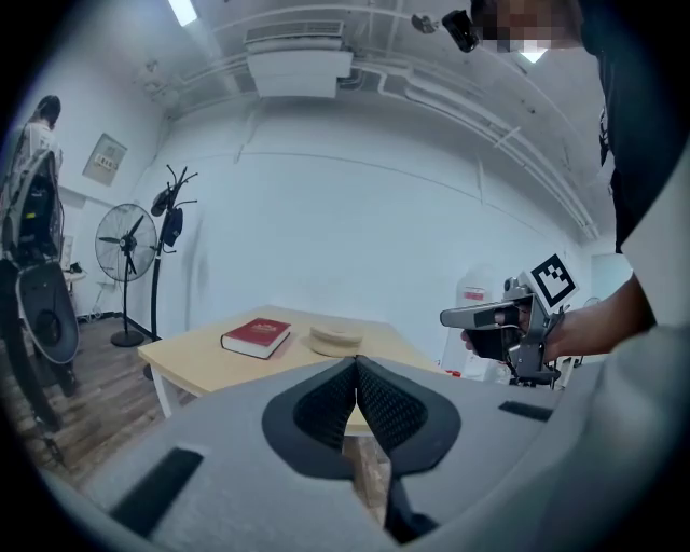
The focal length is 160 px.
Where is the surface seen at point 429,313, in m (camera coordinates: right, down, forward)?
(0.709, 0.324, 1.316)

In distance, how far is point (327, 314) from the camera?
1266mm

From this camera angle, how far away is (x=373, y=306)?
1.29 meters

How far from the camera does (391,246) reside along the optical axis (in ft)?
4.29

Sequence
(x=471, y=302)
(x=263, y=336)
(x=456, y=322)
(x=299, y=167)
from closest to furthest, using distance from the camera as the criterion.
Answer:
(x=456, y=322) → (x=263, y=336) → (x=471, y=302) → (x=299, y=167)

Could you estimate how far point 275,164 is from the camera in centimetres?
126.4

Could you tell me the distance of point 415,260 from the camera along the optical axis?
1.32 meters

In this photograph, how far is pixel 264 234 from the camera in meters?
1.25

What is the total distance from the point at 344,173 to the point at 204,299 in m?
1.70

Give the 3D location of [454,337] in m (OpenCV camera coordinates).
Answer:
(0.934, 0.546, 1.236)

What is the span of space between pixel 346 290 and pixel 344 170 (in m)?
1.05

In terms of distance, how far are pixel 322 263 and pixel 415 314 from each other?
0.88 metres

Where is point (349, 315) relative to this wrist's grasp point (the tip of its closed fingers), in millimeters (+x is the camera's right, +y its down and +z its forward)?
(5, 261, 1167)

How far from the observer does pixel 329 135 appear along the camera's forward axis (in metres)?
1.30

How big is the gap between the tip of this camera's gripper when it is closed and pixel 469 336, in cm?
21.5

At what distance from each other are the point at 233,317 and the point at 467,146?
2843mm

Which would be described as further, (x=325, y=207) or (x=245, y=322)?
(x=325, y=207)

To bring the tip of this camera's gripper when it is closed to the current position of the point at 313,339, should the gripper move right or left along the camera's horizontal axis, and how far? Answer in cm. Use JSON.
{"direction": "left", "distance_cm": 14.4}

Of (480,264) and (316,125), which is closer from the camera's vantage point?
(480,264)

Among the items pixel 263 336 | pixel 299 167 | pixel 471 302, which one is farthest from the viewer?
pixel 299 167

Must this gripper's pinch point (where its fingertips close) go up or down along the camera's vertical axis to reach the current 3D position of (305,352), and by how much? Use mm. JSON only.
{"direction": "down", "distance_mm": 234}

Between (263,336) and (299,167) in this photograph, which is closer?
(263,336)

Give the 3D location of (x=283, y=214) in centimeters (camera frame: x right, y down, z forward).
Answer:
(-54.6, -52.1, 126.0)

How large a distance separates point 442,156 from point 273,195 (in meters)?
1.77

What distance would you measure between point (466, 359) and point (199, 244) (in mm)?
2526

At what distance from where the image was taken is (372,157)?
1320 mm

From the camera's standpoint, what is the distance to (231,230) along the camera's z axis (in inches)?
48.28
